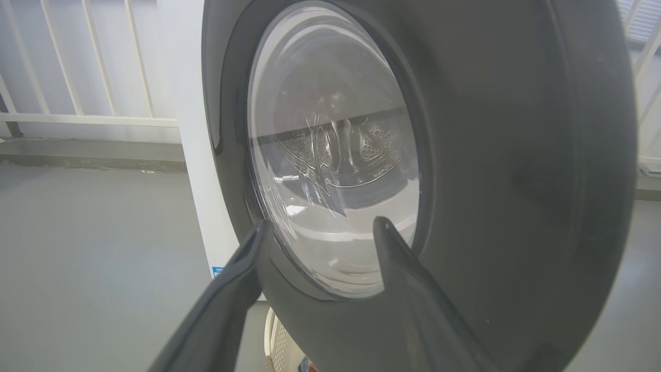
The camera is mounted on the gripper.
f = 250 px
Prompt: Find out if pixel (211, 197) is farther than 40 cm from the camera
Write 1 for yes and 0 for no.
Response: 1

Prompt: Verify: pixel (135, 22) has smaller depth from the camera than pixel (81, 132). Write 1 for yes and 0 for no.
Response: 1

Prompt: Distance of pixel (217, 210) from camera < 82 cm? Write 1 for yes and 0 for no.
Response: 1

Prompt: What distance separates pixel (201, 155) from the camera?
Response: 44.0 cm

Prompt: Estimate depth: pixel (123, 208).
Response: 91.1 cm

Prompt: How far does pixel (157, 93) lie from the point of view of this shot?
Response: 108.3 cm

